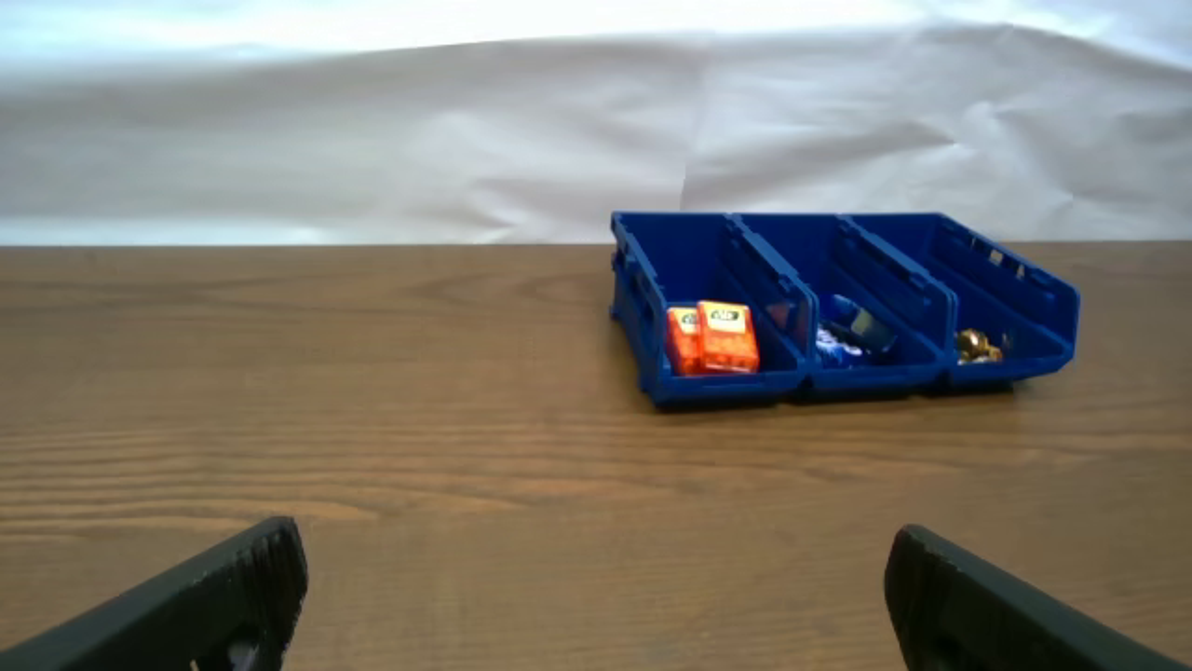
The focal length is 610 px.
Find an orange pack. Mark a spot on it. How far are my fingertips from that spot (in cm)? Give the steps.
Where the fingertips would meet: pixel (584, 560), depth ≈ 9.6 cm
Orange pack: pixel (727, 323), depth ≈ 40.3 cm
Forward = object depth - fingertip depth = 40.3 - 9.6 = 30.7 cm
Right of the fingertips ≈ 9.6 cm
Down from the fingertips ≈ -4.5 cm
Straight-line distance = sqrt(forward^2 + right^2 + down^2) = sqrt(30.7^2 + 9.6^2 + (-4.5)^2) = 32.5 cm
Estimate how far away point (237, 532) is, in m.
0.297
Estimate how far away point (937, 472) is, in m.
0.362
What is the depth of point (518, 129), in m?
0.551
